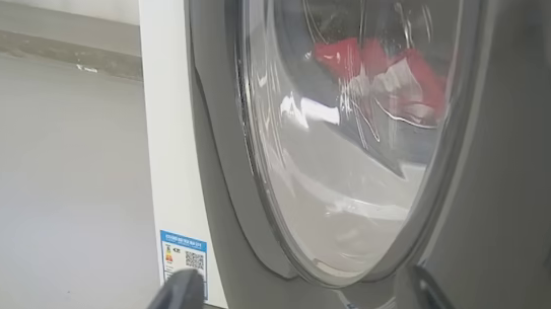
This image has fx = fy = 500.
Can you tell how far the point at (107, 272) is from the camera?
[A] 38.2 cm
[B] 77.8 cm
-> B
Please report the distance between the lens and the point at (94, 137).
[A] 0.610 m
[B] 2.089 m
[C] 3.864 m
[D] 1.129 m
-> D
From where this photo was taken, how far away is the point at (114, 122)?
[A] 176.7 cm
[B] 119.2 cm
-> B
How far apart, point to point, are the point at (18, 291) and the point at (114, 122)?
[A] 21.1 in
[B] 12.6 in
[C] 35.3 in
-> A
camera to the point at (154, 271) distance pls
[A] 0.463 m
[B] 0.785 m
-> B
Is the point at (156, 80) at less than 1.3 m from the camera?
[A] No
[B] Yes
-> B
